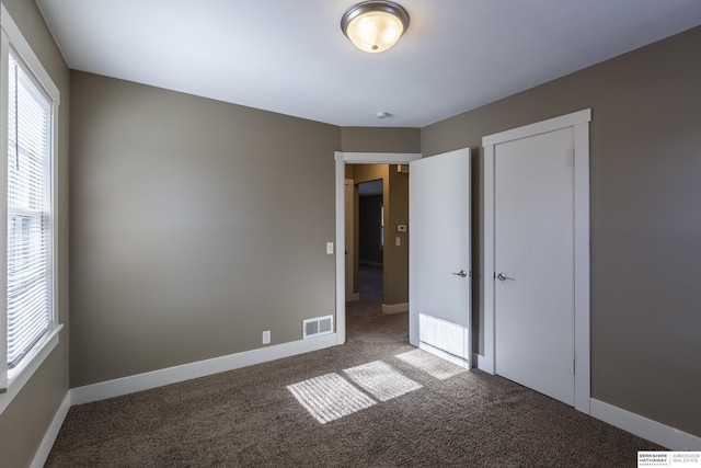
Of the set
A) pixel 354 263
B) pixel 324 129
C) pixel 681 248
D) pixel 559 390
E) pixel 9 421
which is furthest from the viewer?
pixel 354 263

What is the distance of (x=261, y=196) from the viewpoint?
11.2 feet

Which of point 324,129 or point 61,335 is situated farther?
point 324,129

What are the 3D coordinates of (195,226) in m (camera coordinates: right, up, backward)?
(-1.36, 0.07, -3.07)

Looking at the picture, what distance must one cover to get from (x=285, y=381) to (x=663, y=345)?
2706mm

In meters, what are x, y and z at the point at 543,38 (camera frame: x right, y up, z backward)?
(1.18, 1.19, -2.13)

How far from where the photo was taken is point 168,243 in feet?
9.65

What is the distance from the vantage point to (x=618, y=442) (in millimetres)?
2186

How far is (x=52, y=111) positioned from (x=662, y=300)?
3951 mm

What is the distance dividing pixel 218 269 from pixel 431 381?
2.14 meters

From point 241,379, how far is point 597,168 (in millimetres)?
3260

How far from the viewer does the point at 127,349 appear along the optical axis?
2791 mm

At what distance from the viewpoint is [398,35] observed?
195 centimetres

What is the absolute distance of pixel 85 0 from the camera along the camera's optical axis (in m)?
1.80

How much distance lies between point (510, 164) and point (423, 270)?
1.39 metres

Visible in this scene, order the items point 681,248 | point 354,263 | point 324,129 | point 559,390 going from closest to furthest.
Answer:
1. point 681,248
2. point 559,390
3. point 324,129
4. point 354,263

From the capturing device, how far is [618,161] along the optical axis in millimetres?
2352

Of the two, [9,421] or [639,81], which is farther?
[639,81]

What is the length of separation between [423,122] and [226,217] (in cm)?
227

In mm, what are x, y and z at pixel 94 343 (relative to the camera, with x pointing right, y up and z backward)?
(-1949, -835, -2662)

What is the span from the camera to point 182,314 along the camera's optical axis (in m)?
3.02

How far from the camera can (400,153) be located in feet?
12.9

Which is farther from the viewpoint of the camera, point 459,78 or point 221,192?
point 221,192
